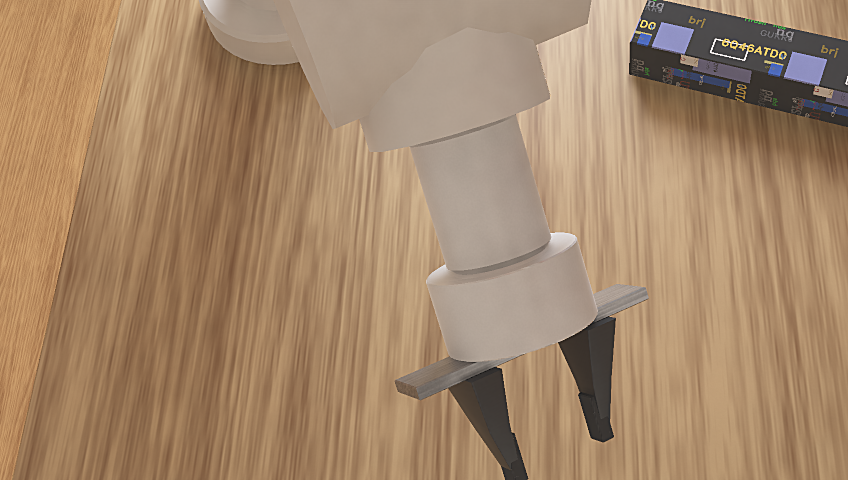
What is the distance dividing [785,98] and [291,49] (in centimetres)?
37.2

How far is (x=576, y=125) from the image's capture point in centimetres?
89.3

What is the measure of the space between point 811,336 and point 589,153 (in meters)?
0.204

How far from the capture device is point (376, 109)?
487 mm

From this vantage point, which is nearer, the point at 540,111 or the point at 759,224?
the point at 759,224

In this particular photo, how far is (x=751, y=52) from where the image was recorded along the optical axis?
85.7 centimetres

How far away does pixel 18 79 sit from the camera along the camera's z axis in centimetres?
218.5

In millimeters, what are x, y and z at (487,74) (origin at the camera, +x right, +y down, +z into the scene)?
(25, -65, 473)

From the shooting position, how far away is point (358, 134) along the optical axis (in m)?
0.914

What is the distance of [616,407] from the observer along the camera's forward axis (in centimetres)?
77.8

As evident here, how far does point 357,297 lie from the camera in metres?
0.843

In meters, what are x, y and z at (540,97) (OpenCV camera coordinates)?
(0.047, -0.058, 0.492)

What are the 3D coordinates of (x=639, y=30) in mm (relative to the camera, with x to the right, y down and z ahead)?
(157, -152, 880)

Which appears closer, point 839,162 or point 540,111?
point 839,162

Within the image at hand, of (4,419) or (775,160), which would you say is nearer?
(775,160)

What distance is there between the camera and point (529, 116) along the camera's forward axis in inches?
35.52

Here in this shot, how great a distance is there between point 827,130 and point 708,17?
4.62 inches

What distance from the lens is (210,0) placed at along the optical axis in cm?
95.6

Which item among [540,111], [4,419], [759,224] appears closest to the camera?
[759,224]

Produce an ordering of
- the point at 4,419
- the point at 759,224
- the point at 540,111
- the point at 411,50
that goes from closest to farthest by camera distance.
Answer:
the point at 411,50
the point at 759,224
the point at 540,111
the point at 4,419

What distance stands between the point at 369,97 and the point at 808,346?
42.5 cm

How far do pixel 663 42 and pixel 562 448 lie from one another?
1.002 feet

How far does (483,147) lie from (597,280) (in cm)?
35.3
